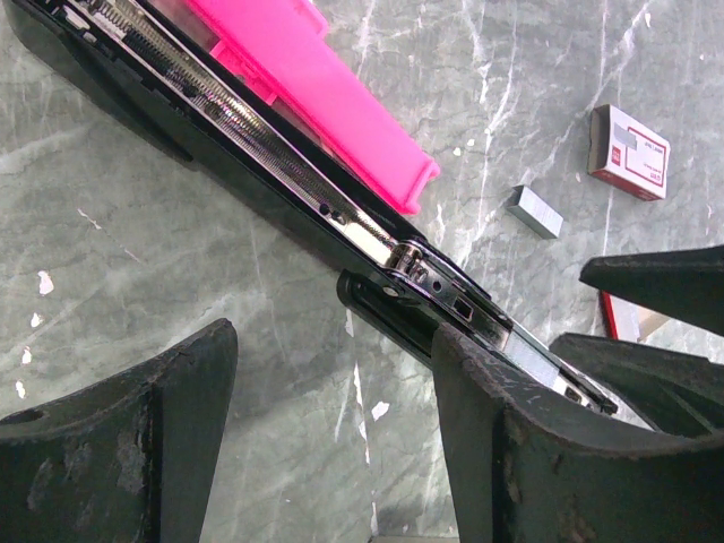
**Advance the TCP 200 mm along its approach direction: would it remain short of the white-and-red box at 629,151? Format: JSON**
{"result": false}

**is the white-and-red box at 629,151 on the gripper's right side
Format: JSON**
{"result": true}

